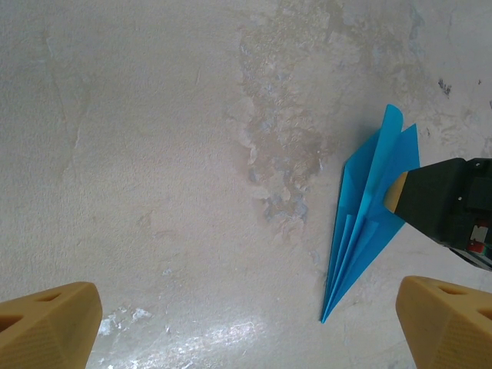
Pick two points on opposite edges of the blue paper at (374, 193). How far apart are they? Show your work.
Actual size: about 17.1 cm
Opposite edges: (349, 288), (397, 109)
Size in the image = sqrt((397 - 349)^2 + (288 - 109)^2) = 185 px
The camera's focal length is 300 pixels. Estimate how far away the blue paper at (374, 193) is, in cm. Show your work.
Depth = focal length * actual size / size in the image = 300 * 17.1 / 185 = 27.7 cm
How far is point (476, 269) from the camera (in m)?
0.405
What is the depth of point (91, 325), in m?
0.090
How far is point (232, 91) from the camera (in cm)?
21.6
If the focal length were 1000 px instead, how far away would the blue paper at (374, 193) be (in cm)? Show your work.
Depth = focal length * actual size / size in the image = 1000 * 17.1 / 185 = 92.4 cm
